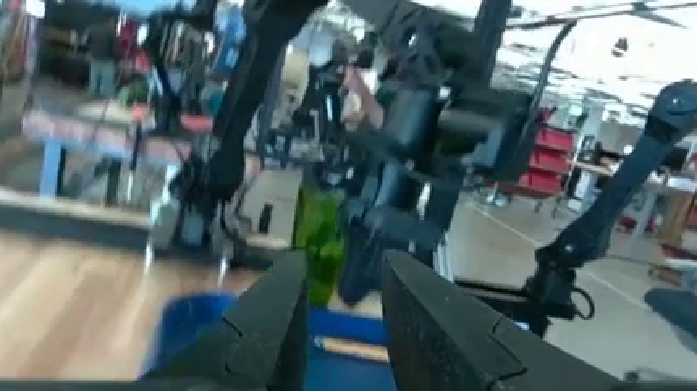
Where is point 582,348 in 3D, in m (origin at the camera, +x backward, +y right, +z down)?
(-3.294, 1.404, 0.921)

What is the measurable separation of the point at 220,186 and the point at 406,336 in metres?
0.688

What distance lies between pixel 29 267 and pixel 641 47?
5.422 meters

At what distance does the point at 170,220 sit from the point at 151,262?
0.106 metres

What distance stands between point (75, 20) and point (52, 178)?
3.296 m

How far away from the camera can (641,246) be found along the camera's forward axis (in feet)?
16.368

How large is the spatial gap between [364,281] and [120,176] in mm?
1483

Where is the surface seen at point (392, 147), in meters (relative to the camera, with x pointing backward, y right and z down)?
(-0.479, 0.038, -0.043)

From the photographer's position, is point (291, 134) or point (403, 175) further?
point (291, 134)

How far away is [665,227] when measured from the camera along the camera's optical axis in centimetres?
500.2

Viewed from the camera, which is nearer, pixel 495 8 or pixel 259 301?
pixel 259 301

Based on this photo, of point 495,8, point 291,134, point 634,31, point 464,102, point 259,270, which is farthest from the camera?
point 634,31

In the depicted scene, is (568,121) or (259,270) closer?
(259,270)

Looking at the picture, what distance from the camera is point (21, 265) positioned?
23.76 inches

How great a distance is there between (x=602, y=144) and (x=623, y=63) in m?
0.747

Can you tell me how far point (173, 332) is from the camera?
542mm

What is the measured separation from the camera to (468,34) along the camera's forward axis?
0.487 meters

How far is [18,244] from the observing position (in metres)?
0.661

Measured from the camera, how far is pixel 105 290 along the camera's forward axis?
1.989 ft

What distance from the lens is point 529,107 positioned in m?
0.442

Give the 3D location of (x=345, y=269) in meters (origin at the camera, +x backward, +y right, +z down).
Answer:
(-0.497, -0.004, 0.069)

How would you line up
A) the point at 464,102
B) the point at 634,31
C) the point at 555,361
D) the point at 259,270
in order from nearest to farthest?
1. the point at 555,361
2. the point at 464,102
3. the point at 259,270
4. the point at 634,31

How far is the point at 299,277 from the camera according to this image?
91 mm
